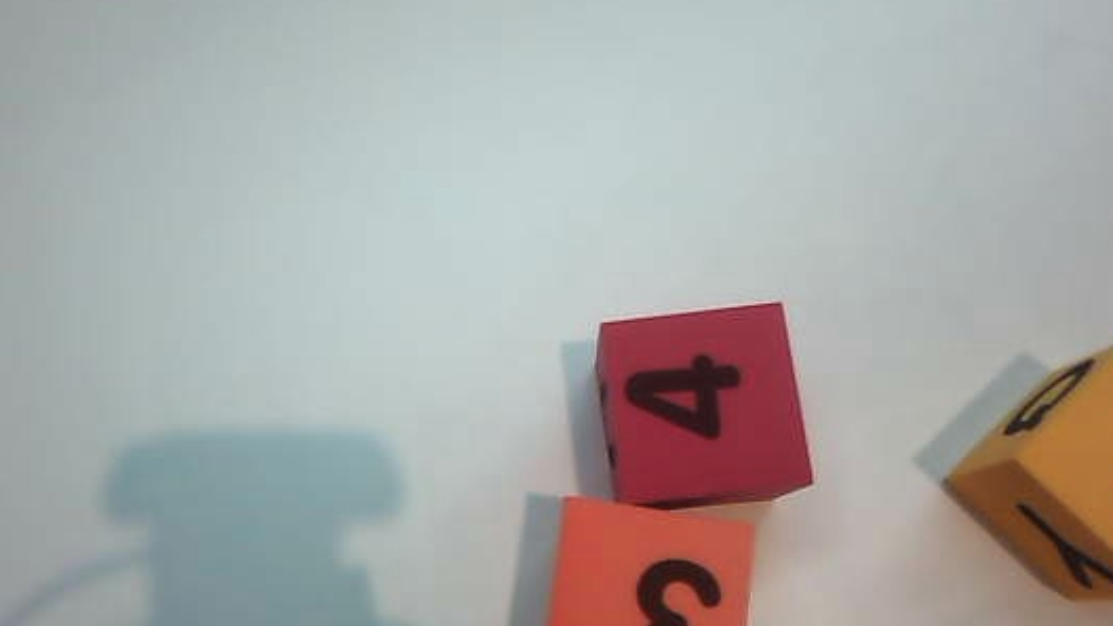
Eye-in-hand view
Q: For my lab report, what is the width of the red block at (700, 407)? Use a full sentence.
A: In reality, the red block at (700, 407) is 51 millimetres wide.
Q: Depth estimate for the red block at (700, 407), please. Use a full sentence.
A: The camera sees the red block at (700, 407) at a depth of 255 millimetres.
